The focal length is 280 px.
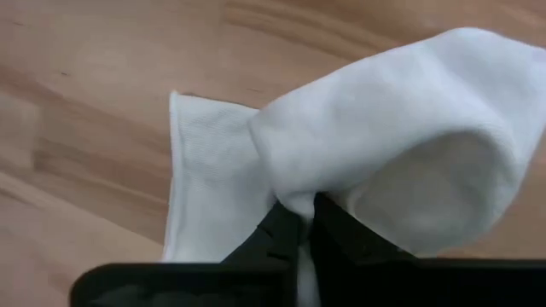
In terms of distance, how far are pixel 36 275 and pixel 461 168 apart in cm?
21.2

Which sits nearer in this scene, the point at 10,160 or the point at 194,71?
the point at 194,71

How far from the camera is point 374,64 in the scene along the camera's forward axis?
0.09 metres

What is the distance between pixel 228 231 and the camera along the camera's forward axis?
11.6 centimetres

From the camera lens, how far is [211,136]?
111 mm

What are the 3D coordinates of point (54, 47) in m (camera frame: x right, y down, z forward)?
(-0.100, -0.048, 0.121)

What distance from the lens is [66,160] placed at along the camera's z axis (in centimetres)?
13.1

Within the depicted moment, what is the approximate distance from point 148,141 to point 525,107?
0.453ft

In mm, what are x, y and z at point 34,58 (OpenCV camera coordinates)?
(-112, -44, 125)

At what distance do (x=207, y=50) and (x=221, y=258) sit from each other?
0.282 feet

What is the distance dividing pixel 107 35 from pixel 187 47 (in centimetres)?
3.8

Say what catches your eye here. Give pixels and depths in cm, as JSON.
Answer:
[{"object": "small white sock", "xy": [392, 136], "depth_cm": 9.1}]

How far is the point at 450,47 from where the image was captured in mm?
88

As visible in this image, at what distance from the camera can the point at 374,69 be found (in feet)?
0.31

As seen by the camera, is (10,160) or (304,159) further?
(10,160)

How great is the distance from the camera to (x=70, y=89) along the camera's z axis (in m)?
0.12

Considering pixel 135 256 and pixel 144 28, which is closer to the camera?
pixel 144 28

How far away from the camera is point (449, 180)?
0.315ft
